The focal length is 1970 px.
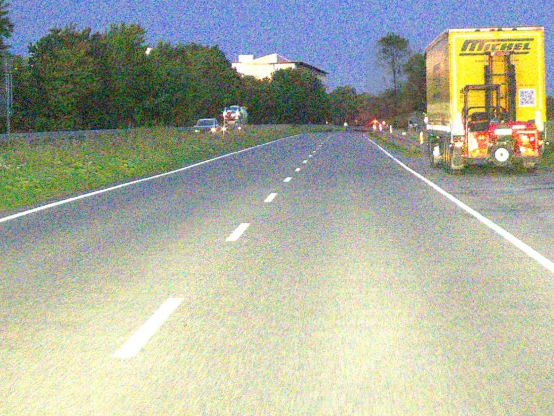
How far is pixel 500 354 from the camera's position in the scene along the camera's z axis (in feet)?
42.0

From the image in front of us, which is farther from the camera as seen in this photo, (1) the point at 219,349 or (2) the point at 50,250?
(2) the point at 50,250

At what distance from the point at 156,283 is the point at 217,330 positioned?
162 inches

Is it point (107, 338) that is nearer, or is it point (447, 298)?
point (107, 338)

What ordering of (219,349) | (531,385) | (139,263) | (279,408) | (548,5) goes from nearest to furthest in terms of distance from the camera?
1. (279,408)
2. (531,385)
3. (219,349)
4. (139,263)
5. (548,5)

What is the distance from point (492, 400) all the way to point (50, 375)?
2.76 metres

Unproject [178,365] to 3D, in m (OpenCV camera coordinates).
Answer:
(-0.61, 0.98, 12.36)

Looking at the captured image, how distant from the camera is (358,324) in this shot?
48.3 ft

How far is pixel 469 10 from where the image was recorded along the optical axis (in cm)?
5236

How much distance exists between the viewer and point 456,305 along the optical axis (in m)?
16.3

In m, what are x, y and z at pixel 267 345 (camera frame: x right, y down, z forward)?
(-0.06, 0.93, 13.46)

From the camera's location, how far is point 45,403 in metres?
10.7

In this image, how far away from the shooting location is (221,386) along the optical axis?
1137cm

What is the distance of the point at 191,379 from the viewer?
11.7 metres

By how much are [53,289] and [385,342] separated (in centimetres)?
482

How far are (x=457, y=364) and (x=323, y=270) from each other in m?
7.64

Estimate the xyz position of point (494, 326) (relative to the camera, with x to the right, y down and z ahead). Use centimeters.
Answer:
(161, 87, 1453)

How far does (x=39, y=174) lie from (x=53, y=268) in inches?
719

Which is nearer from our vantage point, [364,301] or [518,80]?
[364,301]

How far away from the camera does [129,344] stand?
44.2 ft

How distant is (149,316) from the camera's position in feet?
50.4

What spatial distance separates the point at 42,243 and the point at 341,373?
40.9 ft

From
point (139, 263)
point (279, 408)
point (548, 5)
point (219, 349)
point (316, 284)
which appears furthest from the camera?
point (548, 5)
